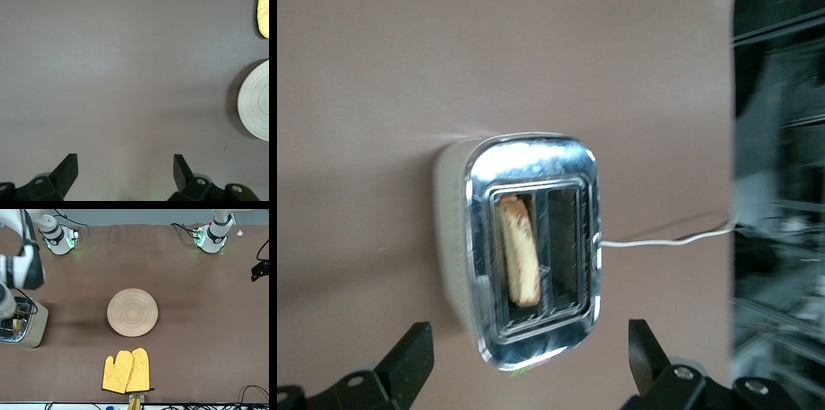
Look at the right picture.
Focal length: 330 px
Prompt: How far from the camera would you say the bread at x=518, y=261 is (inches)? Format: JSON
Response: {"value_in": 12.3}

Prompt: Looking at the bread at x=518, y=261, how wide is it (inches)? Format: JSON
Response: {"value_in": 1.2}

Prompt: What is the true length of the bread at x=518, y=261, not its size in pixels (inches)? Format: JSON
Response: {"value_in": 4.4}

